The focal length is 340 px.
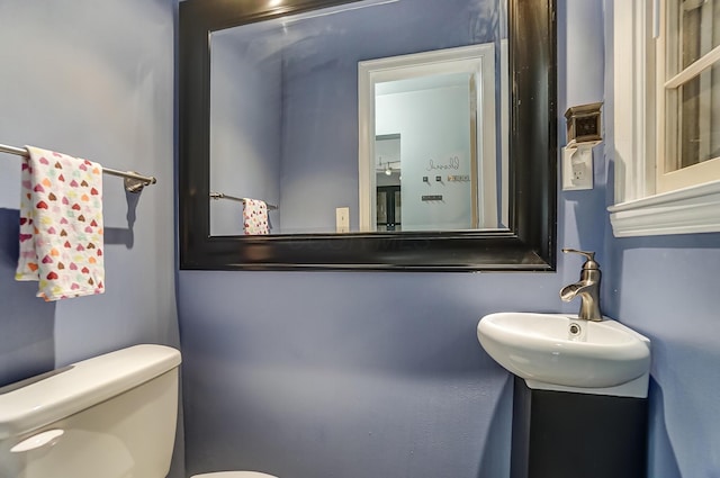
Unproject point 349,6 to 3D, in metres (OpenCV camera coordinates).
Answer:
(-0.04, -0.79, 1.17)

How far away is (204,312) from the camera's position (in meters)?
1.27

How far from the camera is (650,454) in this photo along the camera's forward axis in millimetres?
705

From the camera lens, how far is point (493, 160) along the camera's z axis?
1.04 metres

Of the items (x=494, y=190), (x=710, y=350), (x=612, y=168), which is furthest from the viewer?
(x=494, y=190)

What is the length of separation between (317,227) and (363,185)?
22 cm

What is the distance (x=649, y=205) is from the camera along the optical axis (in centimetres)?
67

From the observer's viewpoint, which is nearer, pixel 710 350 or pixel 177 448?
pixel 710 350

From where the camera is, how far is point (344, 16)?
1188mm

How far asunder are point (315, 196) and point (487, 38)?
0.74 m

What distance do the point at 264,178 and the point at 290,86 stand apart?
35 cm

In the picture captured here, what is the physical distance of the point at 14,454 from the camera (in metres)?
0.65

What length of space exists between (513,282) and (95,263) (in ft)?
3.71

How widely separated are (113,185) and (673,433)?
1.49 metres

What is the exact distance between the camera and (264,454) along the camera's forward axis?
1.19 meters

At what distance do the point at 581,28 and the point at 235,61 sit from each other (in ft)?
3.80

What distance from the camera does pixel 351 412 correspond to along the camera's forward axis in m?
1.12

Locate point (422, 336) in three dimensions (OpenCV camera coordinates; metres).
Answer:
(0.19, 0.30, 1.06)

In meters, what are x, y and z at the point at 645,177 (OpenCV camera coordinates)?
(0.63, -0.14, 0.76)

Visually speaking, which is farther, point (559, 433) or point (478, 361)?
point (478, 361)

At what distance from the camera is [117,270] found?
106cm

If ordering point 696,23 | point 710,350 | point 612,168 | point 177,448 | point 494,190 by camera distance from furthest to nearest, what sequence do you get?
point 177,448
point 494,190
point 612,168
point 696,23
point 710,350

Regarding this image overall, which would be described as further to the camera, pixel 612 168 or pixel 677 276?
pixel 612 168
